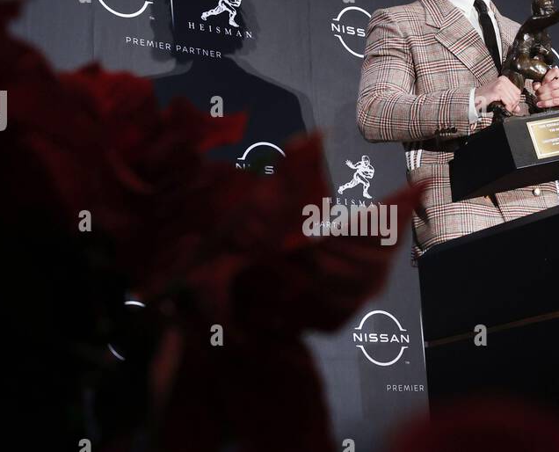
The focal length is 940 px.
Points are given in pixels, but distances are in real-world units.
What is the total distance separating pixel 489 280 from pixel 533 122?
0.22 meters

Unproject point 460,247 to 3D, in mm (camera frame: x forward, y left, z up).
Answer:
(1310, -254, -30)

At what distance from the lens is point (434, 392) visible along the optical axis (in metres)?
1.44

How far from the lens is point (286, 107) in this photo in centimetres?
274

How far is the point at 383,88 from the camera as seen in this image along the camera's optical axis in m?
1.74

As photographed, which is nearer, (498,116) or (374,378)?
(498,116)

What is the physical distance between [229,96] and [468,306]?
1.48m

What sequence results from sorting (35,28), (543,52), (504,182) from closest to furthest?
(504,182), (543,52), (35,28)

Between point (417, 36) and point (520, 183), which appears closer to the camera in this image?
point (520, 183)

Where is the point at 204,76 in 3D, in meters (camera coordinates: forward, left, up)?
(2.65, 0.21, 0.41)

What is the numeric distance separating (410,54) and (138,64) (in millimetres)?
978

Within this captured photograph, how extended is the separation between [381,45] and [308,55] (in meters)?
1.01

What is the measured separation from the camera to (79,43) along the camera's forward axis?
251 centimetres

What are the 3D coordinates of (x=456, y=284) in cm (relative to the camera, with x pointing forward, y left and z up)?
(133, -25, -8)

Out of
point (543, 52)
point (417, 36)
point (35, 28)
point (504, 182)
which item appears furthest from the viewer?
point (35, 28)

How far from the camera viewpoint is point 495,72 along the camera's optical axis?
181 cm

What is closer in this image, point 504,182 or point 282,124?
point 504,182

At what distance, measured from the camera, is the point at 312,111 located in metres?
2.79

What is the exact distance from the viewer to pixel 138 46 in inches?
102

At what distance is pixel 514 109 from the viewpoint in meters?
1.46

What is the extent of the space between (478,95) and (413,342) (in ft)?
4.25

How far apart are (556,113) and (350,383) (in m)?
1.45

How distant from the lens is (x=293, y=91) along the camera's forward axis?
2.77 metres
